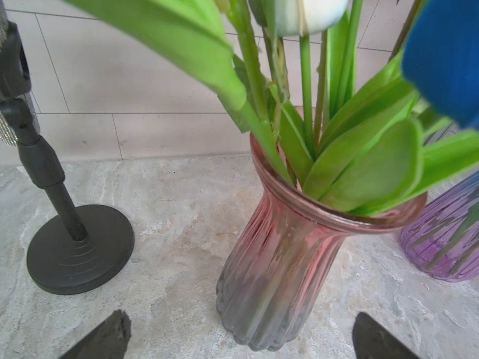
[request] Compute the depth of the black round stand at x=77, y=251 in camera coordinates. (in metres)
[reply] around 0.274 m
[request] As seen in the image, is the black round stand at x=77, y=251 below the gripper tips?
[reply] no
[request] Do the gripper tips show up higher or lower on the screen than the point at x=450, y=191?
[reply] lower
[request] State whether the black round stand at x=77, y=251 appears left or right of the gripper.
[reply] left
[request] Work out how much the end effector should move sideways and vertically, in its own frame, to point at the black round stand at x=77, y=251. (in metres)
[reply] left: 0.191 m, down: 0.099 m
